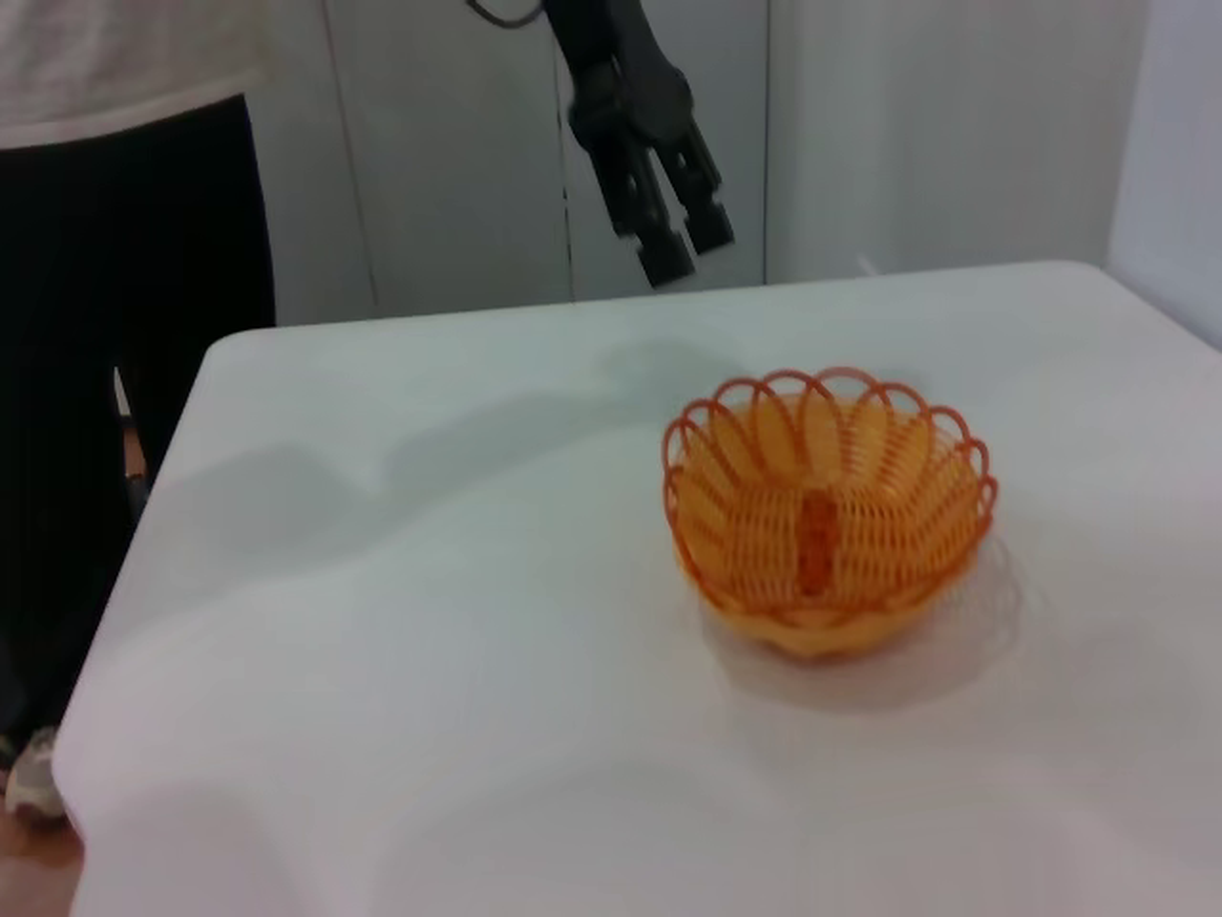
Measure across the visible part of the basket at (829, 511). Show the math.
Physical size ≈ 13.9 cm
Opposite edges: (669, 519), (992, 507)
Apparent size = √((992 - 669)² + (519 - 507)²) = 323 px
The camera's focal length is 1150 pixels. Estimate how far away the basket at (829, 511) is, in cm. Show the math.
Distance = focal length · physical size / apparent size = 1150 · 13.9 / 323 = 49.5 cm
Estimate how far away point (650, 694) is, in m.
0.449
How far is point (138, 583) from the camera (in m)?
0.514
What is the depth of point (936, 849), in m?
0.384
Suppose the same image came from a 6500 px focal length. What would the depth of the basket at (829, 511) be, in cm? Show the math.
Distance = focal length · physical size / apparent size = 6500 · 13.9 / 323 = 279.7 cm
